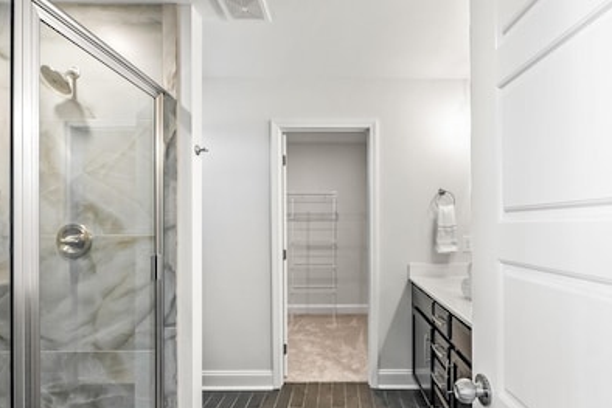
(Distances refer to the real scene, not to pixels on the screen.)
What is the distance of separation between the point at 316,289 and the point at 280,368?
9.73 ft

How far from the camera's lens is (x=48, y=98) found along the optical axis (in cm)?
171

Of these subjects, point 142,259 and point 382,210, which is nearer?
point 142,259

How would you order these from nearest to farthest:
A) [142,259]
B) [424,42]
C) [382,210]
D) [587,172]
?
1. [587,172]
2. [142,259]
3. [424,42]
4. [382,210]

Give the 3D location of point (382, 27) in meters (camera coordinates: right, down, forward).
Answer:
(0.45, -1.01, 2.70)

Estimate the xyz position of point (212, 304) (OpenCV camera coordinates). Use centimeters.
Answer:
(-72, 78, 354)

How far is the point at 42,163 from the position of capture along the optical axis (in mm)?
1650

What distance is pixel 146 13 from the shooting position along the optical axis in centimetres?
249

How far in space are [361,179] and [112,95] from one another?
4.54 metres

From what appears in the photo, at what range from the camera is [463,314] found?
81.8 inches

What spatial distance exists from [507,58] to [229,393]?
3.17m

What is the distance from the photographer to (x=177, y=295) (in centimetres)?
238

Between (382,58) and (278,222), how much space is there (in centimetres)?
139

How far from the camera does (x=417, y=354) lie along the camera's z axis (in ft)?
10.7

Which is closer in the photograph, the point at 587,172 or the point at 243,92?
the point at 587,172

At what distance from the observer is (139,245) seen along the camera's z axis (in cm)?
228

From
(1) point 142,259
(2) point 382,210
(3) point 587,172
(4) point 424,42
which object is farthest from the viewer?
(2) point 382,210

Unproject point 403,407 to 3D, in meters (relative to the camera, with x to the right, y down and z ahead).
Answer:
(0.67, 1.40, 3.06)

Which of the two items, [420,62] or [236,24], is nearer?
[236,24]

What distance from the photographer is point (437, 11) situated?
2.49m

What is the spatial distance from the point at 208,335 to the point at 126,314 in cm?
140

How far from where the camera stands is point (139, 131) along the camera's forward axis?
2292 millimetres

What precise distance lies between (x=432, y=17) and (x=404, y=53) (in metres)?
0.51
